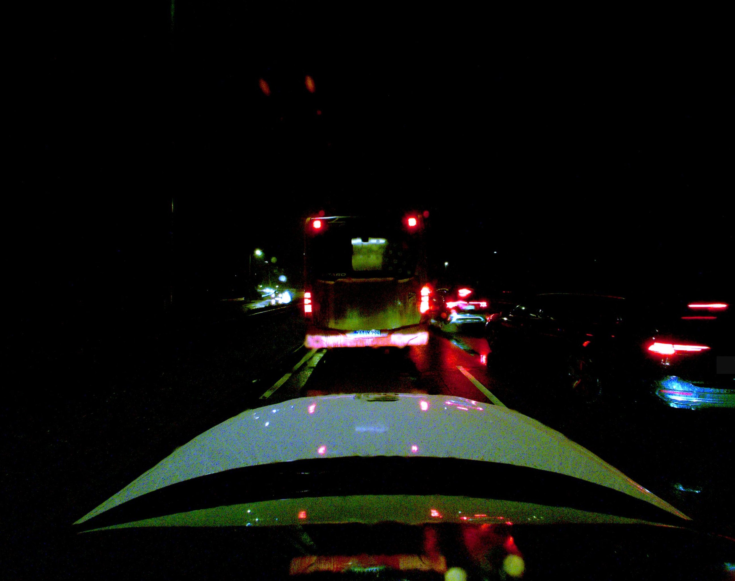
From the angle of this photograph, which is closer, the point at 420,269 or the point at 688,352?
the point at 688,352

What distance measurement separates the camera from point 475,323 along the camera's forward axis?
1005 cm

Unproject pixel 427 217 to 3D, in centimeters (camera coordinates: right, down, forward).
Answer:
(111, -142, 554)

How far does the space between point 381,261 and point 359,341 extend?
1631 millimetres

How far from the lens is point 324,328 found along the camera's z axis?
5.48 meters

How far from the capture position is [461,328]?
995 centimetres

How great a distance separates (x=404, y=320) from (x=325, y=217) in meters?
2.58

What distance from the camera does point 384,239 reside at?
18.0ft

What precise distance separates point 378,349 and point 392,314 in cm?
73

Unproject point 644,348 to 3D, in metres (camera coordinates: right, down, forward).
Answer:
(2.95, 0.63, 2.98)

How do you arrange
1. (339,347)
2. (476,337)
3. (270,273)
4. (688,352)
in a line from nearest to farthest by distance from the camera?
(688,352) → (339,347) → (476,337) → (270,273)

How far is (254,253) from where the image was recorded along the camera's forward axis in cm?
5281

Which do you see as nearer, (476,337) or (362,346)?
(362,346)

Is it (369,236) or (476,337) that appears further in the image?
(476,337)

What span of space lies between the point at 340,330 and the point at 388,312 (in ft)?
3.34

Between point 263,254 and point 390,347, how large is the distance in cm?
6548

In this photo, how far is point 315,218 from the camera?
553cm

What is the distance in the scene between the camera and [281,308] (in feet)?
37.9

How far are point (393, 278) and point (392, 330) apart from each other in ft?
3.35

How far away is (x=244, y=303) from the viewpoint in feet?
119

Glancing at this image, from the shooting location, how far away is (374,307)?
548 cm

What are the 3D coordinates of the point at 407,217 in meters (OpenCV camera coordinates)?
(0.71, -1.44, 5.62)

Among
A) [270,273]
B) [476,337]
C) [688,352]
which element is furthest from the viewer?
[270,273]
